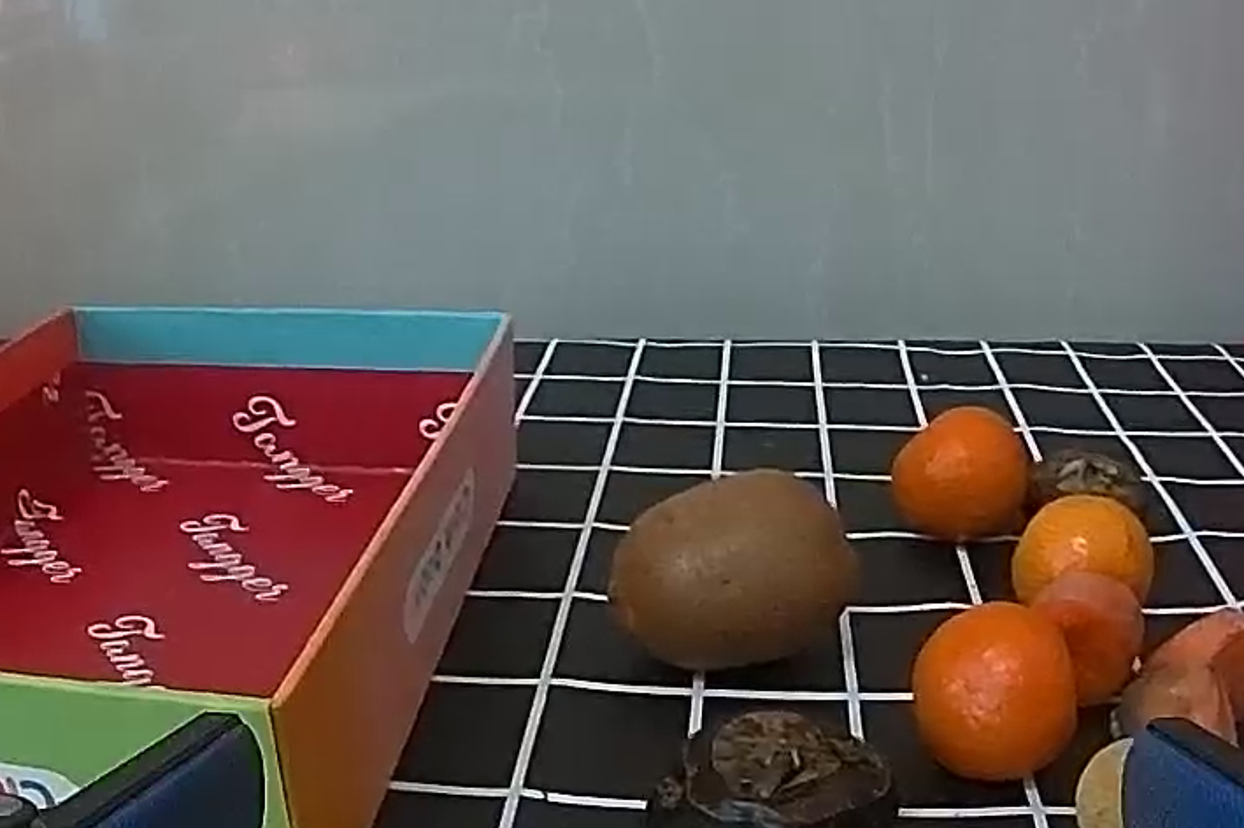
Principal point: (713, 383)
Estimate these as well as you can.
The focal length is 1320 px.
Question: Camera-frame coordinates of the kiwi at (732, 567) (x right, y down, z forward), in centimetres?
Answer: (0.8, 3.9, 32.6)

